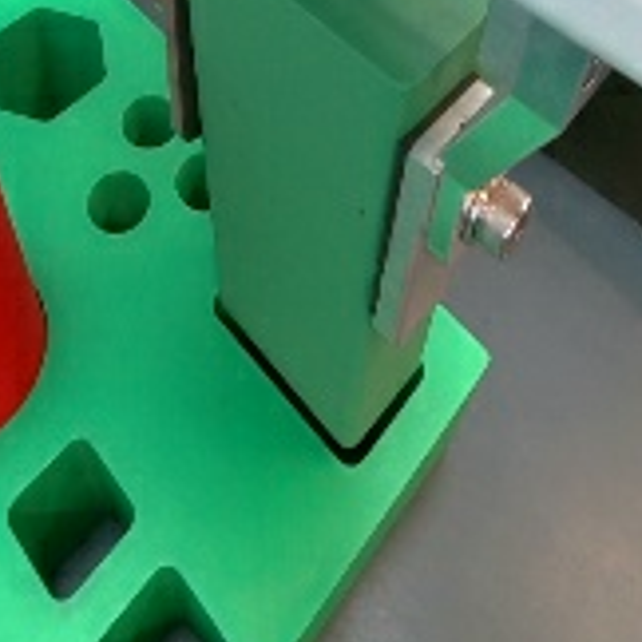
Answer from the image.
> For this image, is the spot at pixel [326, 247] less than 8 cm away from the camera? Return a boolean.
False
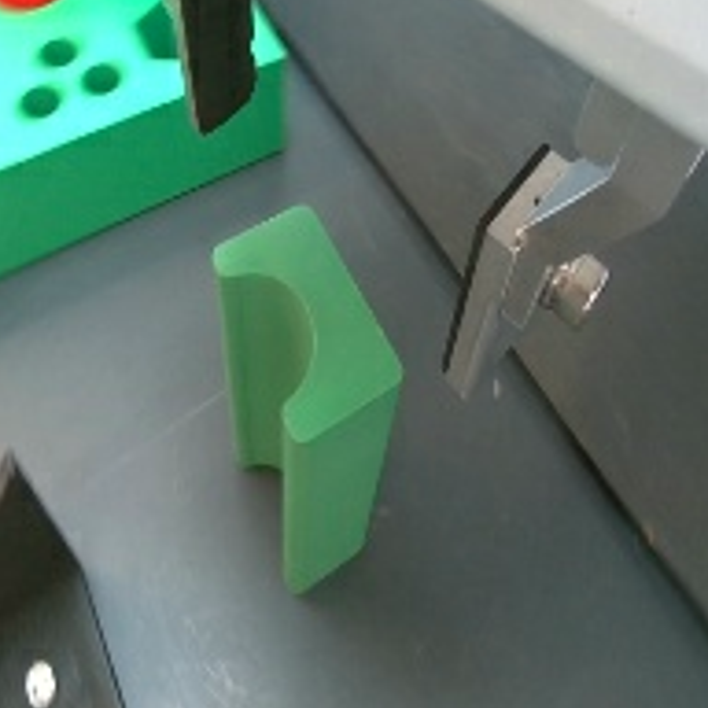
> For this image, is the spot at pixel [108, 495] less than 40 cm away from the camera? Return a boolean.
True
